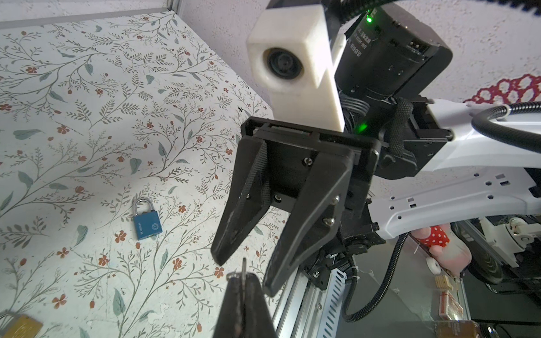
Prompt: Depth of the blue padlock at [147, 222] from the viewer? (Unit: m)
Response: about 0.325 m

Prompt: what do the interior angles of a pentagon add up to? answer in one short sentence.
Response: they add up to 540 degrees.

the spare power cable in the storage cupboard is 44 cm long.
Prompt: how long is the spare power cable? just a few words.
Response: 44 cm long

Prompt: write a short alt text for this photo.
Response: a robot arm with a black gripper reaches over a floral-patterned surface with a blue padlock on it.

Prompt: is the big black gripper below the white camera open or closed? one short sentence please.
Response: it's open, with a clear gap between its two fingers.

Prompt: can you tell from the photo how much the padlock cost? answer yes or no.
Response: no

